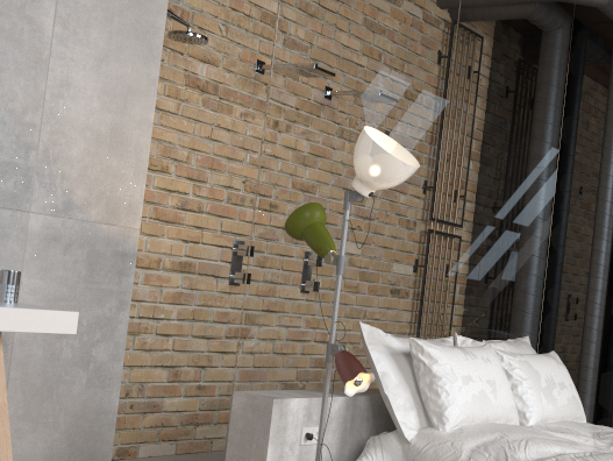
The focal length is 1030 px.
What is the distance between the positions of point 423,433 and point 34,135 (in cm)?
195

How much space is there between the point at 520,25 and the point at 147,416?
2997 mm

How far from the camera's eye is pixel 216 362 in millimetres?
5583

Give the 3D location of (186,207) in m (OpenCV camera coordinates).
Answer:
(-0.61, -0.11, 5.34)

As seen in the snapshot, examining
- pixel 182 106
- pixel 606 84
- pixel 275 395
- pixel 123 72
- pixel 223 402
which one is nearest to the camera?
pixel 275 395

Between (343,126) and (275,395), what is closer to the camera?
(275,395)

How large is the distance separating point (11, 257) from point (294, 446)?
1316 mm

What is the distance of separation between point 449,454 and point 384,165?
1.19m

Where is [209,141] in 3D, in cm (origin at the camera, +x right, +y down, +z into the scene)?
(-50, -46, 546)

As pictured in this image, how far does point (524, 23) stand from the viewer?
5.91 m

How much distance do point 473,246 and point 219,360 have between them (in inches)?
59.7

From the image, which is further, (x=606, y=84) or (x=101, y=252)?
(x=606, y=84)

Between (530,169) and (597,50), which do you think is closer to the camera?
(530,169)

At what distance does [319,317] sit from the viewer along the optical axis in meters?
4.52

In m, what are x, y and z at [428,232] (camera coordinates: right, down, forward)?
(0.62, 0.01, 5.21)

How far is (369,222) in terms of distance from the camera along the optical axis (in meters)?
4.79

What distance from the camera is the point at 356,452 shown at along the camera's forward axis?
4451 mm

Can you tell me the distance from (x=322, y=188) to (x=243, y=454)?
1.19 m

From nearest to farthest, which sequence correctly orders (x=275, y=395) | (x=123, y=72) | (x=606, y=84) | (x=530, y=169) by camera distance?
1. (x=275, y=395)
2. (x=123, y=72)
3. (x=530, y=169)
4. (x=606, y=84)

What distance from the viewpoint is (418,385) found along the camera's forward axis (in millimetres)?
4393

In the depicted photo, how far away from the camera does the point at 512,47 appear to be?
5.82m

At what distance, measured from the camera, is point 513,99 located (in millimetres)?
5869

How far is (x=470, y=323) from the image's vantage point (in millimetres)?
5624
